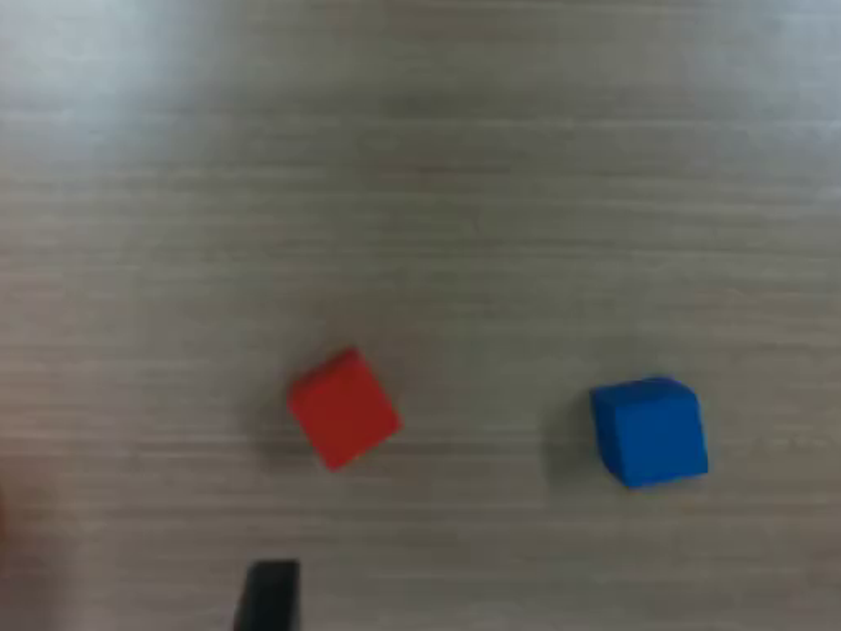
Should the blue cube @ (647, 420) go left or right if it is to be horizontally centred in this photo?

left

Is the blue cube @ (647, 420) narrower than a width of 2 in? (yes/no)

yes

